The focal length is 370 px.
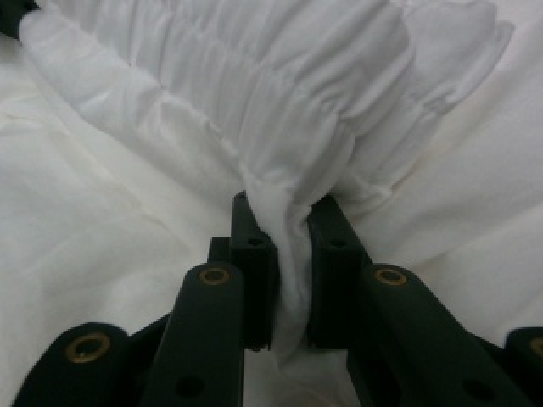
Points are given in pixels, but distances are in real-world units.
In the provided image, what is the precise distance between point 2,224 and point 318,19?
0.128m

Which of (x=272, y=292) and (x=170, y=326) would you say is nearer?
(x=170, y=326)

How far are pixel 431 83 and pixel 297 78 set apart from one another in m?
0.039

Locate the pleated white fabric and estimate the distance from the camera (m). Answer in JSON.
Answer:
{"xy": [292, 128], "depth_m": 0.089}

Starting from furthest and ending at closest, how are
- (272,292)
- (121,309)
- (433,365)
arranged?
(121,309)
(272,292)
(433,365)

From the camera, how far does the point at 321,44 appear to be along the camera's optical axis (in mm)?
85

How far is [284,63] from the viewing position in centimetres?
8.8

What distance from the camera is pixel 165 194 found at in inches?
4.99

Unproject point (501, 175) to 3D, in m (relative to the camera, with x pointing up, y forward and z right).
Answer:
(0.009, 0.118, 0.070)

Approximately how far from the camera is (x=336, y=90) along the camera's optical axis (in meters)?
0.088

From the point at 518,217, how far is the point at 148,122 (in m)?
0.118

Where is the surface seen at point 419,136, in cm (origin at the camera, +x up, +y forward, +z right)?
(1.8, 10.3, 4.0)

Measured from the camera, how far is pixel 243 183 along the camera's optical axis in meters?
0.104

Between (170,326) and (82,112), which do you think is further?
(82,112)

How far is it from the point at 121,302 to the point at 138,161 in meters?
0.050

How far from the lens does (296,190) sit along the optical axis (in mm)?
90

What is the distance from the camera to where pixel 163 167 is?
0.401 ft

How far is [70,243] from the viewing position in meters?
0.120
